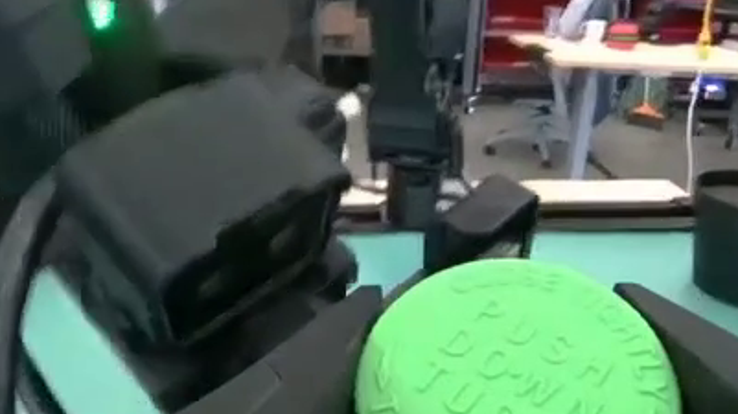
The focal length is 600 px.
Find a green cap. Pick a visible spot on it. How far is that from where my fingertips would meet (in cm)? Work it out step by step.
Where the fingertips would meet: at (494, 306), depth ≈ 10.9 cm
Green cap: at (518, 396), depth ≈ 7.4 cm
Ahead = object depth - fingertip depth = 7.4 - 10.9 = -3.5 cm
Right of the fingertips ≈ 0.0 cm
Down from the fingertips ≈ 0.5 cm
Distance = √(ahead² + right² + down²) = √((-3.5)² + 0.0² + 0.5²) = 3.5 cm
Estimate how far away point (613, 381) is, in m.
0.07
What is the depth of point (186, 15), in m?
0.24
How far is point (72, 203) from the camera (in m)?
0.12
